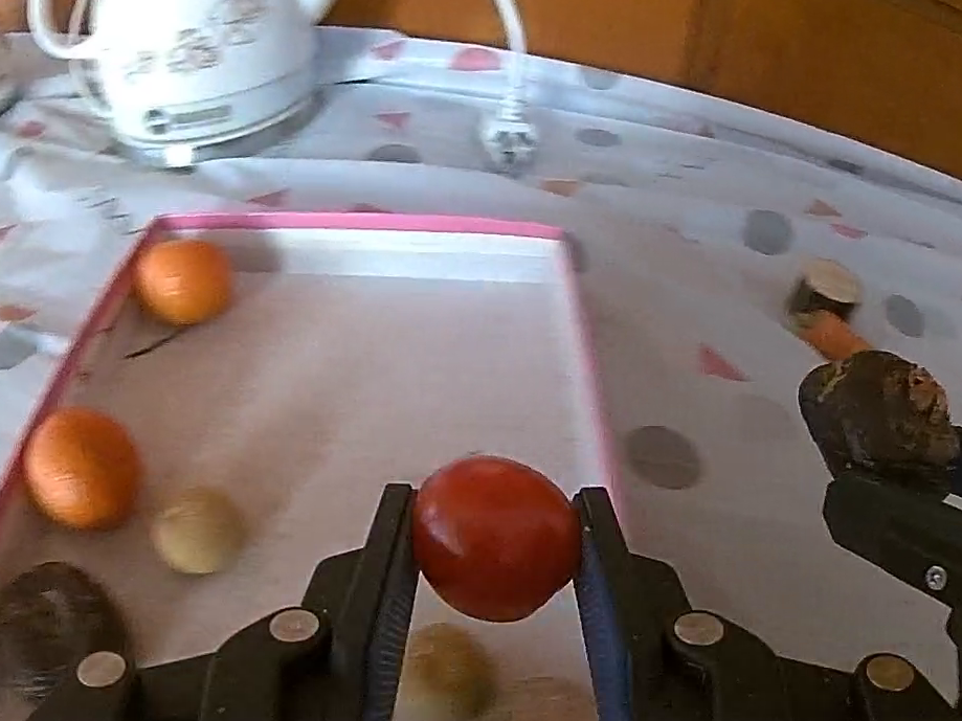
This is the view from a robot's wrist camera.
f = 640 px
Suppose someone insists the tangerine at (81, 466) is not farther from the camera than the red tomato at (494, 532). Are they wrong or right?
Answer: wrong
After the wrist spins the camera half a turn around its viewing axis, where would the red tomato at (494, 532) be relative to the tangerine at (81, 466): left or right?
Answer: left
Suppose the tangerine at (81, 466) stays put and the red tomato at (494, 532) is blown away from it. Would the red tomato at (494, 532) drift to the right in the photo?
Answer: yes
If a sensor reports each object's distance from the lens in meters, which reading would be lower, the red tomato at (494, 532) or the tangerine at (81, 466)?
Answer: the red tomato
